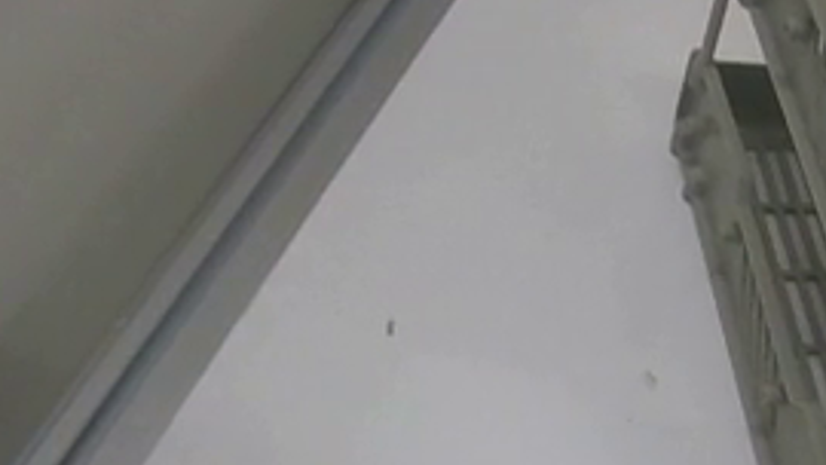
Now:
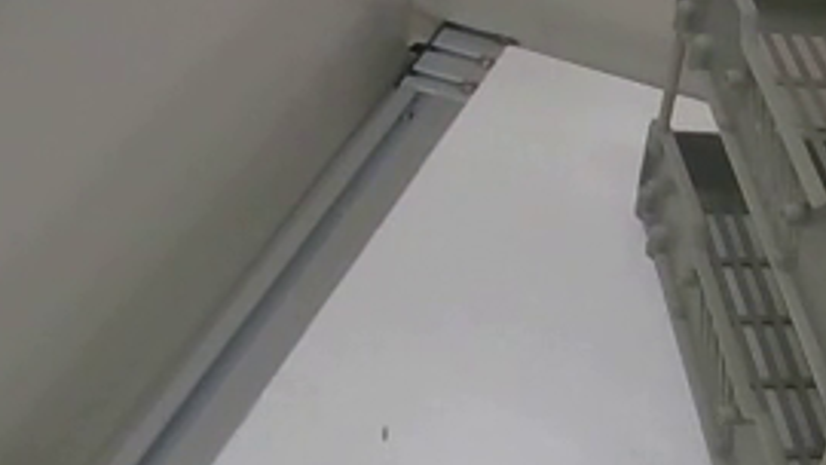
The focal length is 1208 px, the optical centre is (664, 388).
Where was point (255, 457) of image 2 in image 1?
[256, 360]
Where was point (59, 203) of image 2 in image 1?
[44, 89]
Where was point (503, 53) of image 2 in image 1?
out of view
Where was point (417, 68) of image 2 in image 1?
out of view
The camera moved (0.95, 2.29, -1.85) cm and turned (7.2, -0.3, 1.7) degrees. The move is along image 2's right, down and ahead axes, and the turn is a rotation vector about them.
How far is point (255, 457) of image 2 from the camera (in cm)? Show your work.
Same point in image 1: (256, 360)
Lens distortion: small
With the camera's turn undone = (256, 360) rotated by (-7.2, 0.3, -1.7) degrees = (262, 524)
Parallax in y = 524 - 457 = 67 px
Pixels from centre = 524 - 388 = 136 px
Depth = (focal length · move down - pixels from centre · move ahead) / parallax = (1208 · 2.29 - 136 · (-1.85)) / 67 = (2766.32 - (-251.6)) / 67 = 3017.92 / 67 = 45.0 cm
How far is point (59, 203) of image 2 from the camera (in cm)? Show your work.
Same point in image 1: (44, 89)
Lens distortion: small
With the camera's turn undone = (44, 89) rotated by (-7.2, 0.3, -1.7) degrees = (59, 264)
Parallax in y = 264 - 203 = 61 px
Pixels from centre = 264 - 388 = -124 px
Depth = (focal length · move down - pixels from centre · move ahead) / parallax = (1208 · 2.29 - (-124) · (-1.85)) / 61 = (2766.32 - 229.4) / 61 = 2536.92 / 61 = 41.6 cm
